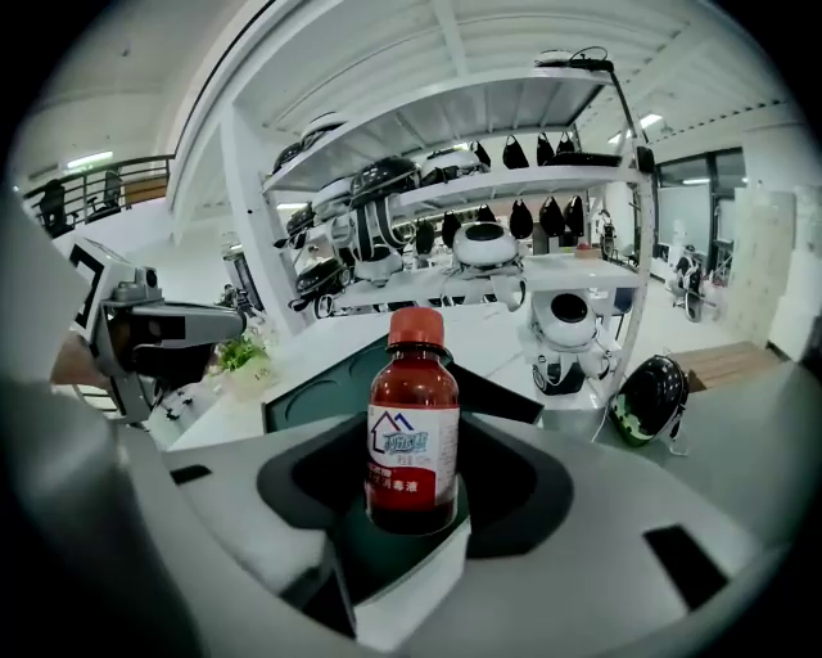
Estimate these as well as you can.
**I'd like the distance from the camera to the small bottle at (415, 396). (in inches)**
Around 3.7 inches

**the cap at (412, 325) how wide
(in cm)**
Around 2.0 centimeters

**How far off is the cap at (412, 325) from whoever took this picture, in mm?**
Around 107 millimeters

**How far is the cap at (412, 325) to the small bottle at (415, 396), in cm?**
Around 3.8 centimeters

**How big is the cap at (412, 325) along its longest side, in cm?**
Around 3.1 centimeters

